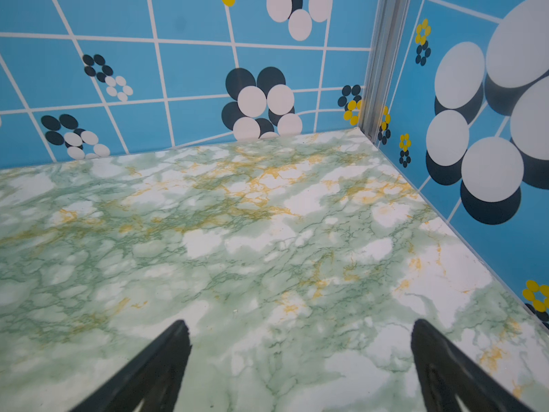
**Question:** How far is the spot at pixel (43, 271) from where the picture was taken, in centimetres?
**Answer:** 27.0 centimetres

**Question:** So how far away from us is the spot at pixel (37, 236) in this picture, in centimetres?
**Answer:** 30.5 centimetres

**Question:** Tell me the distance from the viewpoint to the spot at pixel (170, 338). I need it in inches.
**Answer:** 3.2 inches

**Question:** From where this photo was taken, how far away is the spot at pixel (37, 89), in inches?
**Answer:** 15.4 inches

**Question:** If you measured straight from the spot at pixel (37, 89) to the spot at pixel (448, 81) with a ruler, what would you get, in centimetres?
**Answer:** 62.4 centimetres

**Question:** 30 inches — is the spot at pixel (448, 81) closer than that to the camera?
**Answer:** yes

